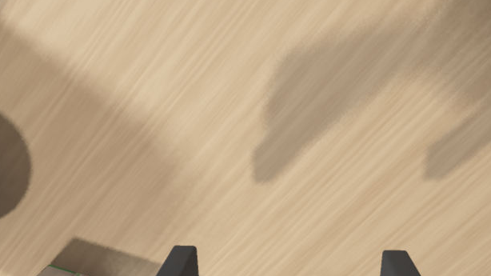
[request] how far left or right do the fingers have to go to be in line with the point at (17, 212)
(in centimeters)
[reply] left: 14.9
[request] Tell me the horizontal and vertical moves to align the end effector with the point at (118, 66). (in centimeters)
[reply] left: 8.3 / up: 7.7
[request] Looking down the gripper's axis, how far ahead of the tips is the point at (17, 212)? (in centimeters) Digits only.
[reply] 4.4
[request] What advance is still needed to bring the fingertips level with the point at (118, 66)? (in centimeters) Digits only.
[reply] 4.7
